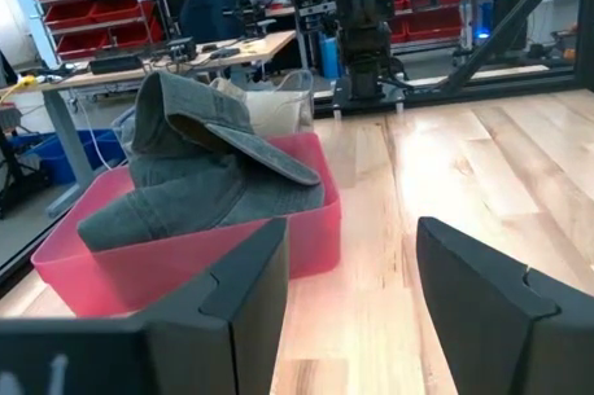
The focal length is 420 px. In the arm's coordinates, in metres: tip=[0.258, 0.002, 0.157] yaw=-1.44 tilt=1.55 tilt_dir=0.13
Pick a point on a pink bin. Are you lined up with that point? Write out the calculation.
Pink bin: at (179, 251)
Going straight down, the gripper lands: below the image
Offset right in the image ≈ -0.139 m
Offset up in the image ≈ 0.199 m
Image right, in the arm's axes = (cos(yaw), sin(yaw)) = (cos(-1.44), sin(-1.44)) = (0.130, -0.991)
Image up, in the arm's axes = (-sin(yaw), cos(yaw)) = (0.991, 0.130)
Move = offset right × image right + offset up × image up = -0.139 × (0.130, -0.991) + 0.199 × (0.991, 0.130) = (0.179, 0.164) m
Target = tip + move = (0.258, 0.002) + (0.179, 0.164) = (0.437, 0.166) m
Distance to move = √(0.179² + 0.164²) = 0.243 m
Lined up (within 0.02 m)? 0.243 ≥ 0.02, so no
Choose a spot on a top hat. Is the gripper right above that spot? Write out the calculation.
Top hat: at (204, 141)
Going straight down, the gripper lands: below the image
Offset right in the image ≈ -0.119 m
Offset up in the image ≈ 0.264 m
Image right, in the arm's axes = (cos(yaw), sin(yaw)) = (cos(-1.44), sin(-1.44)) = (0.130, -0.991)
Image up, in the arm's axes = (-sin(yaw), cos(yaw)) = (0.991, 0.130)
Move = offset right × image right + offset up × image up = -0.119 × (0.130, -0.991) + 0.264 × (0.991, 0.130) = (0.246, 0.152) m
Target = tip + move = (0.258, 0.002) + (0.246, 0.152) = (0.504, 0.154) m
Distance to move = √(0.246² + 0.152²) = 0.289 m
Lined up (within 0.02 m)? 0.289 ≥ 0.02, so no
